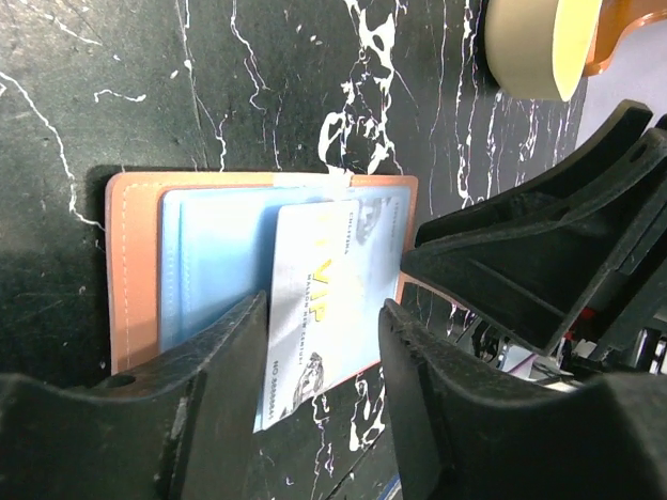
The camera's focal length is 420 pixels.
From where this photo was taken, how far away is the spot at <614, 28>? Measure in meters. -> 0.428 meters, roughly.
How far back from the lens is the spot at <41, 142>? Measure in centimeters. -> Somewhere near 9.3 centimeters.
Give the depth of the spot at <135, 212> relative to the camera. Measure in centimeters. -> Close to 10.9 centimeters.
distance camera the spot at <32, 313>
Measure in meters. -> The depth is 0.099 meters.
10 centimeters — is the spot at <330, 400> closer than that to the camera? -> No
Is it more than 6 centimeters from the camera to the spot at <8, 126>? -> Yes
